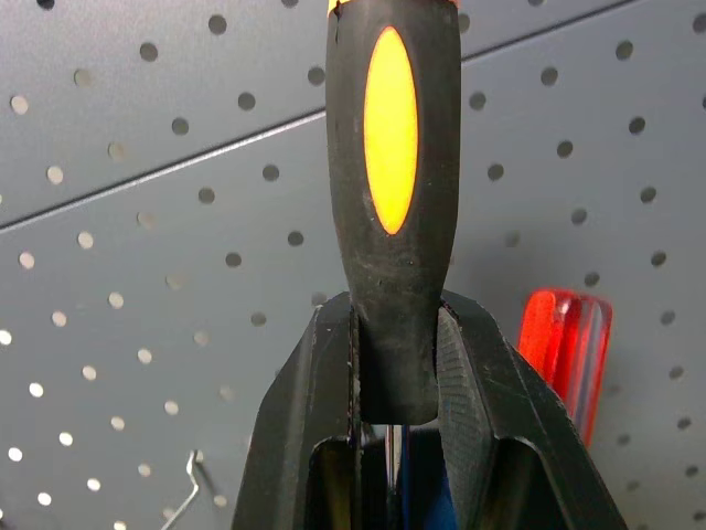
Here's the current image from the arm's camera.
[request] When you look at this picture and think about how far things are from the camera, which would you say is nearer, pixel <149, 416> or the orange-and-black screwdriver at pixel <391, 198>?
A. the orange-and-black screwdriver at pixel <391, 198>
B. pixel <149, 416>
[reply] A
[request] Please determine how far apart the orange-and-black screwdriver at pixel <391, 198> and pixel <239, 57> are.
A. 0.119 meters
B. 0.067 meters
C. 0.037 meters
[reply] A
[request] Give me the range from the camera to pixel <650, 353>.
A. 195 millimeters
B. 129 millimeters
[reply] A
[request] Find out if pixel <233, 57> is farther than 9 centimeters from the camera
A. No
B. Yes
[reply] B
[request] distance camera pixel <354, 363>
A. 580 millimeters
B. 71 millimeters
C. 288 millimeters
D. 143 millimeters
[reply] B
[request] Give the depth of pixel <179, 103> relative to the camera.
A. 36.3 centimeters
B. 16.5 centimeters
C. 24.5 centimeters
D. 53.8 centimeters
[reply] B
